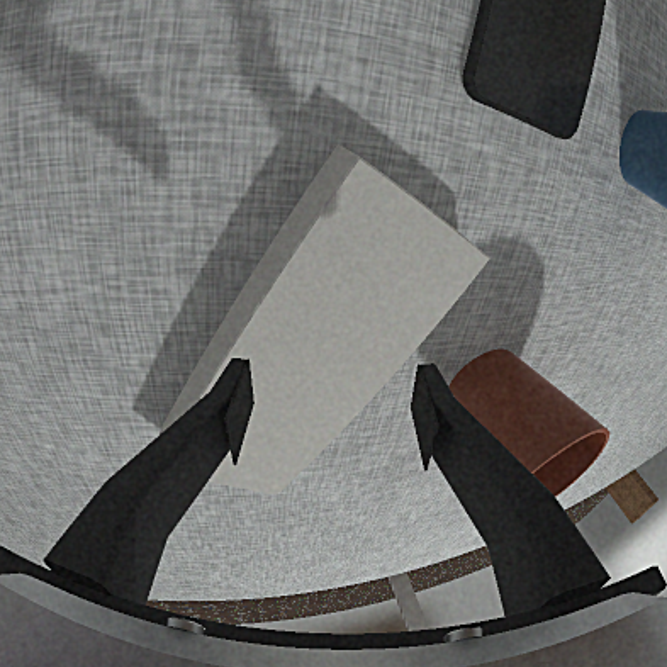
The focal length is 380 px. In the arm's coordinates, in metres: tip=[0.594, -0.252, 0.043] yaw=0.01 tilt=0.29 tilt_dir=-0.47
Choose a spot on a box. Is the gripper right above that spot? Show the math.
Box: pixel (331, 316)
Spot straight below the gripper: (305, 305)
Offset right in the image ≈ 0.011 m
Offset up in the image ≈ -0.007 m
Image right, in the arm's axes = (cos(yaw), sin(yaw)) = (cos(0.01), sin(0.01)) = (1.000, 0.010)
Image up, in the arm's axes = (-sin(yaw), cos(yaw)) = (-0.010, 1.000)
Move = offset right × image right + offset up × image up = 0.011 × (1.000, 0.010) + (-0.007) × (-0.010, 1.000) = (0.011, -0.007) m
Target = tip + move = (0.594, -0.252) + (0.011, -0.007) = (0.605, -0.259) m
Distance to move = √(0.011² + (-0.007)²) = 0.013 m
Lined up (within 0.02 m)? 0.013 < 0.02, so yes
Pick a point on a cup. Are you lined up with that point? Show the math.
Cup: pixel (530, 418)
Spot straight below the gripper: (305, 305)
Offset right in the image ≈ 0.113 m
Offset up in the image ≈ -0.067 m
Image right, in the arm's axes = (cos(yaw), sin(yaw)) = (cos(0.01), sin(0.01)) = (1.000, 0.010)
Image up, in the arm's axes = (-sin(yaw), cos(yaw)) = (-0.010, 1.000)
Move = offset right × image right + offset up × image up = 0.113 × (1.000, 0.010) + (-0.067) × (-0.010, 1.000) = (0.114, -0.066) m
Target = tip + move = (0.594, -0.252) + (0.114, -0.066) = (0.708, -0.318) m
Distance to move = √(0.114² + (-0.066)²) = 0.132 m
Lined up (within 0.02 m)? 0.132 ≥ 0.02, so no
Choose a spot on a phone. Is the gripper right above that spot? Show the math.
Phone: pixel (542, 2)
Spot straight below the gripper: (305, 305)
Offset right in the image ≈ 0.114 m
Offset up in the image ≈ 0.136 m
Image right, in the arm's axes = (cos(yaw), sin(yaw)) = (cos(0.01), sin(0.01)) = (1.000, 0.010)
Image up, in the arm's axes = (-sin(yaw), cos(yaw)) = (-0.010, 1.000)
Move = offset right × image right + offset up × image up = 0.114 × (1.000, 0.010) + 0.136 × (-0.010, 1.000) = (0.113, 0.137) m
Target = tip + move = (0.594, -0.252) + (0.113, 0.137) = (0.707, -0.115) m
Distance to move = √(0.113² + 0.137²) = 0.178 m
Lined up (within 0.02 m)? 0.178 ≥ 0.02, so no
